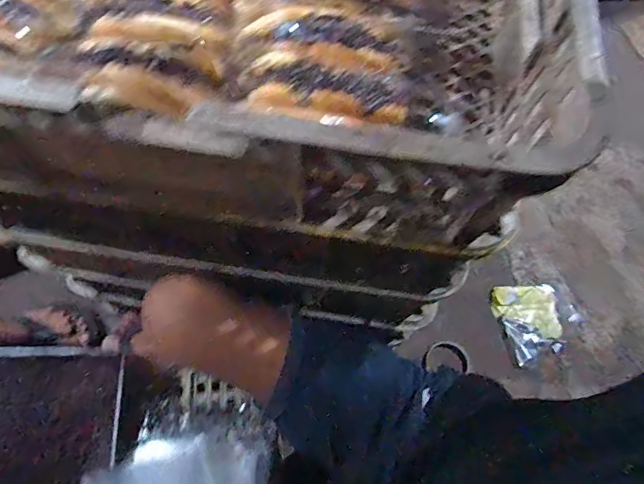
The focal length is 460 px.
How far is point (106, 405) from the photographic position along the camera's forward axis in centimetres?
59.6

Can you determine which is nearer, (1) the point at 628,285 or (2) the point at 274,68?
(2) the point at 274,68

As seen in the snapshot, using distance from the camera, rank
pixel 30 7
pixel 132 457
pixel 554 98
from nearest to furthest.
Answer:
pixel 554 98 → pixel 30 7 → pixel 132 457

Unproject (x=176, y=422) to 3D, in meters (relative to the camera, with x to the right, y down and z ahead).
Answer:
(-0.195, 0.242, 0.620)

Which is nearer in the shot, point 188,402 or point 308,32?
point 308,32

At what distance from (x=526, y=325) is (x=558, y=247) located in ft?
0.690

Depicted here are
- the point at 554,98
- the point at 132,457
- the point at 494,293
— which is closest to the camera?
the point at 554,98

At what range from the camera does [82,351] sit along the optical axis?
61.6 cm

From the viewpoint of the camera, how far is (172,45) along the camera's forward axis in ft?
1.232

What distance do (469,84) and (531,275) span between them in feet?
2.161

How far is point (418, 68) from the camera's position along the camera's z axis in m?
0.467

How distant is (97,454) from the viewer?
56.8cm

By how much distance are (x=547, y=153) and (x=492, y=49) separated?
17.5cm

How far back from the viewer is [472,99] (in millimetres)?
456

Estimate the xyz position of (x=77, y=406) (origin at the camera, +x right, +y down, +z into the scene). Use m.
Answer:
(-0.311, 0.209, 0.585)

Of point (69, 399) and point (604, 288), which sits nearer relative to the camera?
point (69, 399)

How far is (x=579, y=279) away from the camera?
39.62 inches

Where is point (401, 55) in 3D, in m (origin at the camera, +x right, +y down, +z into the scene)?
(0.081, -0.189, 0.467)

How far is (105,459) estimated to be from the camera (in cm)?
56.7

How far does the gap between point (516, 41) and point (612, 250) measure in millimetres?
810

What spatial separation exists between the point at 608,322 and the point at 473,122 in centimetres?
74.7

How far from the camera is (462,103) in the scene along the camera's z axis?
0.455 meters

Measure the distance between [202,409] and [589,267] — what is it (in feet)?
2.845
